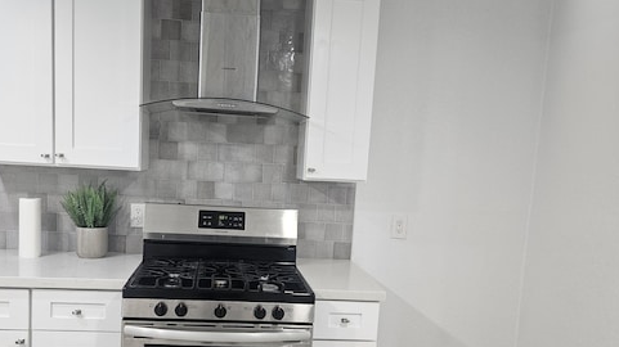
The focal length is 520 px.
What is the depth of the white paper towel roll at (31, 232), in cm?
258.2
